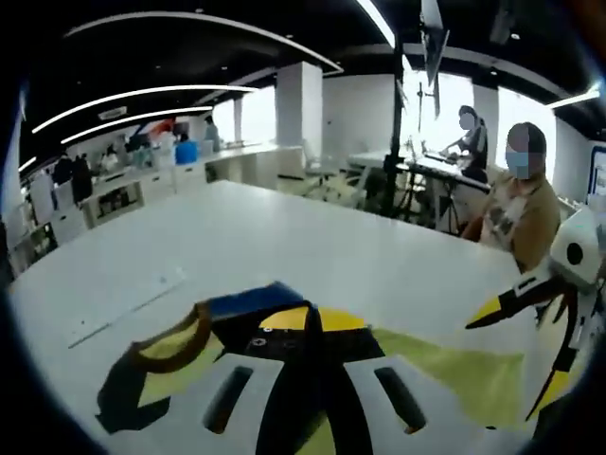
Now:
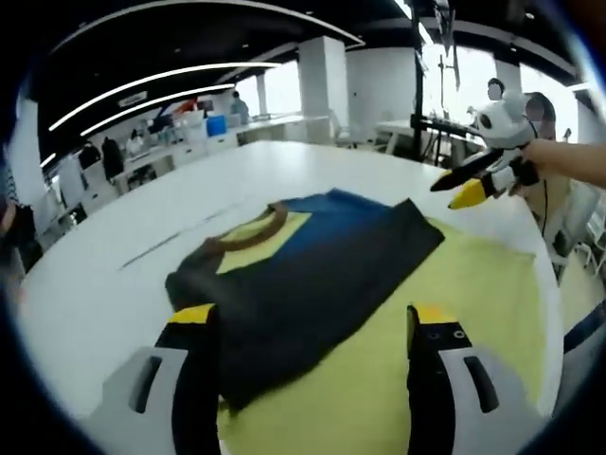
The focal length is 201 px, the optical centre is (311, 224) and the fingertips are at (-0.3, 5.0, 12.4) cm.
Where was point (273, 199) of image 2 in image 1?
[206, 292]
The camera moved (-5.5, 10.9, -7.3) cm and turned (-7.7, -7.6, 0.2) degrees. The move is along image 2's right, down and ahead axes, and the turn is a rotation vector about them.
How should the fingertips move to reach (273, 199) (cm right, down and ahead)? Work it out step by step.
In image 1: (206, 292)
Lens distortion: too large to triangulate
Depth ~ 36.0 cm
Right of the camera ~ -7.0 cm
Down from the camera ~ -4.5 cm
Offset = (right, down, depth) - fingertips = (-7.0, -4.5, 36.0) - (-0.3, 5.0, 12.4) = (-6.7, -9.5, 23.6) cm
Between the fingers? no
